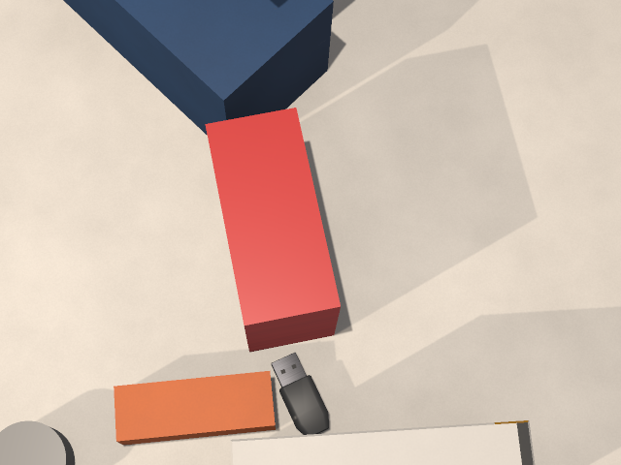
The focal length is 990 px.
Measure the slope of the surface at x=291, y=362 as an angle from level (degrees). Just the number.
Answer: 0
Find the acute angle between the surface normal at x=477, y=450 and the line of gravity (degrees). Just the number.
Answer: 0
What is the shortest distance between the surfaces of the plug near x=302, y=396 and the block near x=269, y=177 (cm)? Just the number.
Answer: 0.5
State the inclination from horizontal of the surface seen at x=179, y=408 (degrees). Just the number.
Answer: 0
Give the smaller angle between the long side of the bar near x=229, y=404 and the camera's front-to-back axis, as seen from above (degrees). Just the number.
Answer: 80
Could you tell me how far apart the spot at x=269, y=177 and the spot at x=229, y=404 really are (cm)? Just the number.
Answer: 9.8
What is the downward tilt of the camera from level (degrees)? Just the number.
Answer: 73
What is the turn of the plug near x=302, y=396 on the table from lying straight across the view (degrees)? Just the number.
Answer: 65
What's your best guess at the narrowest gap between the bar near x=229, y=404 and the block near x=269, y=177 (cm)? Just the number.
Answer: 1.2
